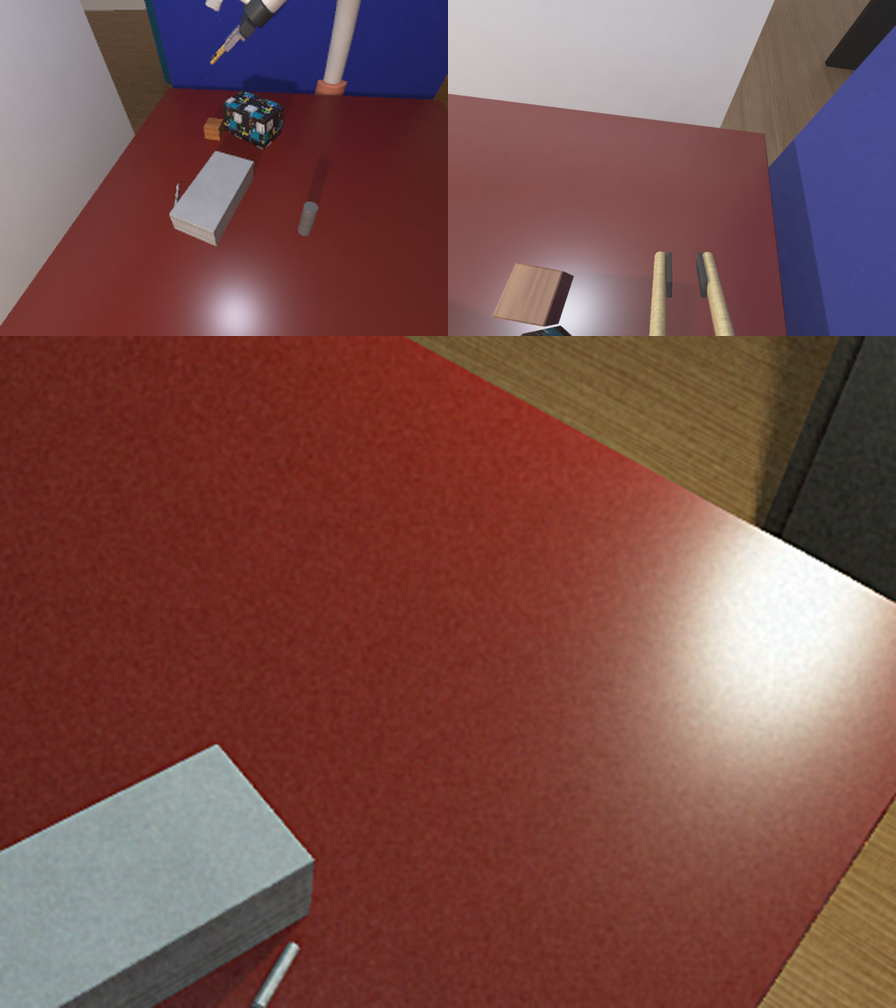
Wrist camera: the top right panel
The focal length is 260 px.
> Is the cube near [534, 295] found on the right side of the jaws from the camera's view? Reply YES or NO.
NO
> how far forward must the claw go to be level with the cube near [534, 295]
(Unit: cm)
Approx. 6.4 centimetres
